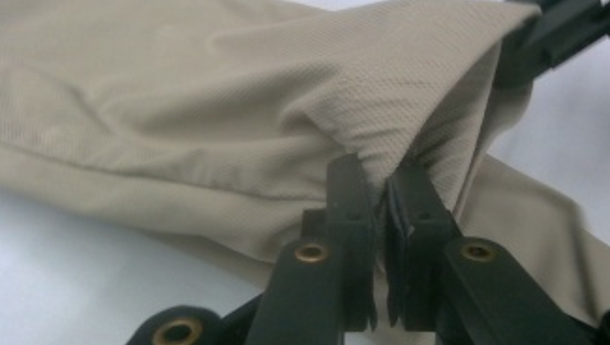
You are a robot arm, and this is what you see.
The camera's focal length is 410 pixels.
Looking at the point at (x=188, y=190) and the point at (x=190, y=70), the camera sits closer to the point at (x=188, y=190).
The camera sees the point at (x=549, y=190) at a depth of 21.9 cm.
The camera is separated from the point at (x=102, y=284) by 17.5 cm.
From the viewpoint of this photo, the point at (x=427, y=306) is 7.8 cm away.
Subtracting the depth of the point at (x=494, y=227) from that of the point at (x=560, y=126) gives 4.2 cm.
